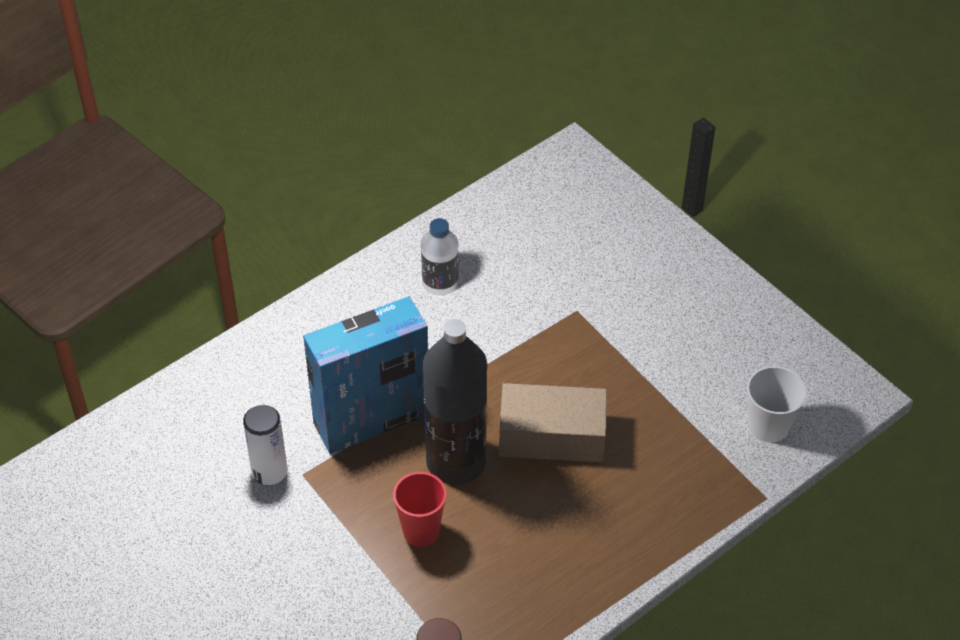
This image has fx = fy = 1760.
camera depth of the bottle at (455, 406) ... 2.40 metres
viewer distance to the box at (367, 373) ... 2.48 metres
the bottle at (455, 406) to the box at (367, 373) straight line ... 0.15 metres
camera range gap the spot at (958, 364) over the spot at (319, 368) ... 1.33 metres
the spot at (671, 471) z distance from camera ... 2.57 metres
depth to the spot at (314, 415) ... 2.58 metres
